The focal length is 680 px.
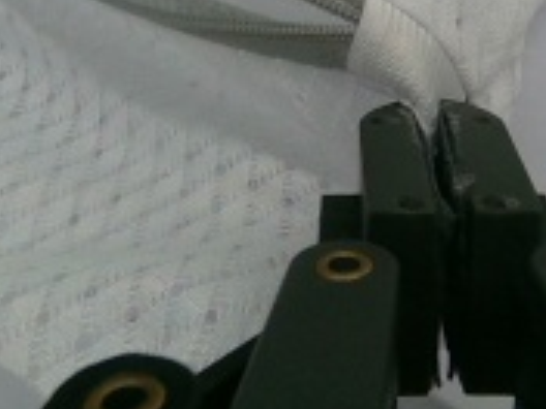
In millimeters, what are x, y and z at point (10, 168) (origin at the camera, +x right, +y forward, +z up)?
(-61, 173, 9)

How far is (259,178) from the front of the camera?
15.8 centimetres

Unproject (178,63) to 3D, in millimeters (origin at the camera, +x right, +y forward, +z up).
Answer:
(-23, 174, 36)

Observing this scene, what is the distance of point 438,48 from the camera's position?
12.4 cm

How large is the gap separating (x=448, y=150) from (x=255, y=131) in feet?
0.26

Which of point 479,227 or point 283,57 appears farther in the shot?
point 283,57

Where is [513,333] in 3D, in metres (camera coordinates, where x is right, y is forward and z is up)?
(0.028, 0.078, -0.015)

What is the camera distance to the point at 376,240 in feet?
0.26

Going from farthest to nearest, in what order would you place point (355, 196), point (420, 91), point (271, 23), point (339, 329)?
1. point (271, 23)
2. point (420, 91)
3. point (355, 196)
4. point (339, 329)

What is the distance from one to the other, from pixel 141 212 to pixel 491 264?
0.313 ft

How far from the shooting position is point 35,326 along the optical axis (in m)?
0.13

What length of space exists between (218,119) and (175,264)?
0.140 feet

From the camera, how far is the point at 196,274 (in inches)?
5.43

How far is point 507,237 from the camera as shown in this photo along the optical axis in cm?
7.5

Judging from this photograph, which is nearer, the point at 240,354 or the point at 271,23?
the point at 240,354

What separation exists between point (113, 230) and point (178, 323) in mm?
34

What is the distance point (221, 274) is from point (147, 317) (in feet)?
0.05

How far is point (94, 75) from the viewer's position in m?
0.18

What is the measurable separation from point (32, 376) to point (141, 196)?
4.9cm

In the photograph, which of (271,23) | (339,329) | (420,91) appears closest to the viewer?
(339,329)

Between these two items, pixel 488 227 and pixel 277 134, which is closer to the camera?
pixel 488 227

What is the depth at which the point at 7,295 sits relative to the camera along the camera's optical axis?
0.14m

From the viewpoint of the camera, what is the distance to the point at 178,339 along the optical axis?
0.12 m
